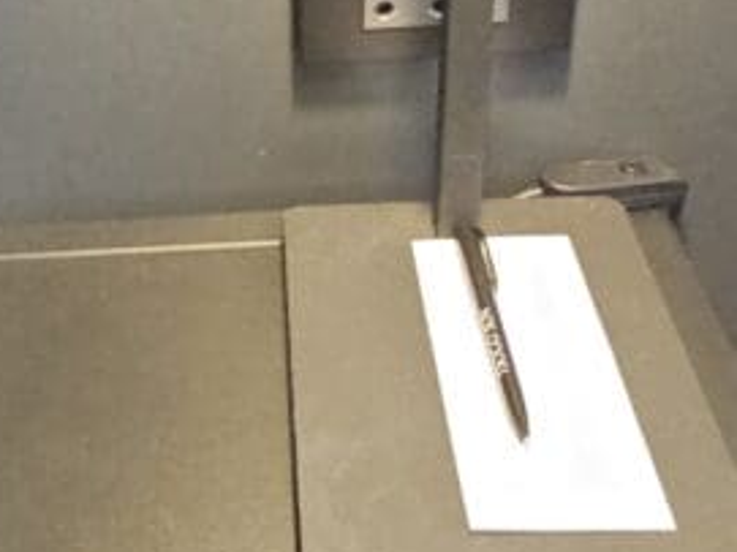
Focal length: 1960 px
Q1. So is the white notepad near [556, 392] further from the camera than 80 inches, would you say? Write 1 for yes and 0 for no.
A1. 0

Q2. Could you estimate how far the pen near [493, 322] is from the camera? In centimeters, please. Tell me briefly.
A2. The pen near [493, 322] sits 83.4 centimeters from the camera.

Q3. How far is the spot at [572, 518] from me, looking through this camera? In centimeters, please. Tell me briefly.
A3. Along the camera's viewing axis, the spot at [572, 518] is 75.7 centimeters out.

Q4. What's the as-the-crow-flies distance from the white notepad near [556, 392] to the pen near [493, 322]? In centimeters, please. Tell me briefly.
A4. The Euclidean distance from the white notepad near [556, 392] to the pen near [493, 322] measures 4.4 centimeters.

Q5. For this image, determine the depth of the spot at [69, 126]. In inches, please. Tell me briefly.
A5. From the viewpoint of this photo, the spot at [69, 126] is 38.8 inches away.

